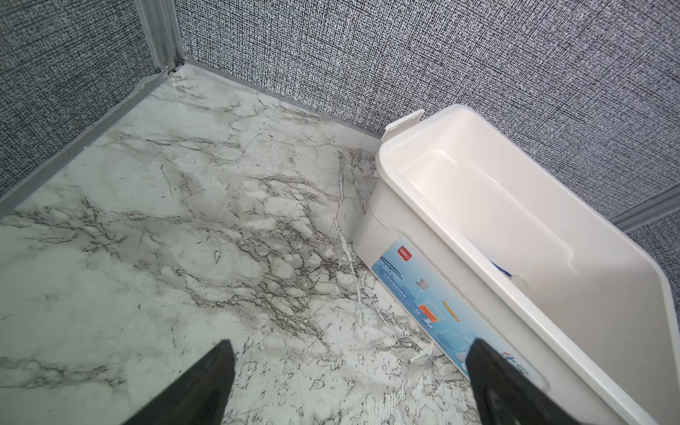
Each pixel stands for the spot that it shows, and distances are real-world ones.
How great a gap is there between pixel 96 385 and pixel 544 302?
535 mm

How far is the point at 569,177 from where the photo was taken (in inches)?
24.10

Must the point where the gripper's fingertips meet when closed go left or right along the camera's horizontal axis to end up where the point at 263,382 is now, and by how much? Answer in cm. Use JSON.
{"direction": "left", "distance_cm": 9.0}

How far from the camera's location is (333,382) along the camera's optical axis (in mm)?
268

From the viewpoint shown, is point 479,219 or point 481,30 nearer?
point 479,219

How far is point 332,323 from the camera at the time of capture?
0.986 feet

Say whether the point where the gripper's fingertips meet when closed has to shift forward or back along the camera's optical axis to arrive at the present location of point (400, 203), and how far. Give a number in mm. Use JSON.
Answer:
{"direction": "forward", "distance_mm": 129}

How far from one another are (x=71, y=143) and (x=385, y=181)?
19.27 inches

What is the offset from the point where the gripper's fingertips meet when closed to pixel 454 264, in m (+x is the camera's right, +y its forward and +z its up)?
(0.095, 0.121, 0.012)

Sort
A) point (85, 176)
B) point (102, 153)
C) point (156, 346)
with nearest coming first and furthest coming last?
1. point (156, 346)
2. point (85, 176)
3. point (102, 153)

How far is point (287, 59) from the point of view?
1.613 ft

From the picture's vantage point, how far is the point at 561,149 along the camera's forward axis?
562 millimetres

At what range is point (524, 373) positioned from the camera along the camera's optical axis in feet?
0.754

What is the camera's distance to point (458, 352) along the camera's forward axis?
288 millimetres

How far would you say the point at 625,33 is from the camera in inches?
15.67

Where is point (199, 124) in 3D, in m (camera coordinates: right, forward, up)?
(-0.253, 0.397, 0.147)

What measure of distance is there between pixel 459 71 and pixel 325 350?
1.723 feet

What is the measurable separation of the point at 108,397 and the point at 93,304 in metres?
0.085

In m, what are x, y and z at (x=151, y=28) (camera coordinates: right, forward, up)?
(-0.367, 0.438, 0.327)

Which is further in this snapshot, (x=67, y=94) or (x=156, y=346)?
(x=67, y=94)

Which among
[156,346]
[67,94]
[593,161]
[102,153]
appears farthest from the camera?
[593,161]

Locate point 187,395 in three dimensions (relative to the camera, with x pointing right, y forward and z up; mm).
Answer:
(-47, 68, -47)

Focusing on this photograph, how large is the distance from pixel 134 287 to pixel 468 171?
46.0 cm

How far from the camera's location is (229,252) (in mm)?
306

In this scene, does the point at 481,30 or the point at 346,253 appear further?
the point at 481,30

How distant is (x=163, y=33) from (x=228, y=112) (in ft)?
0.631

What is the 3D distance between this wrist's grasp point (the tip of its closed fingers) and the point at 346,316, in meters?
0.227
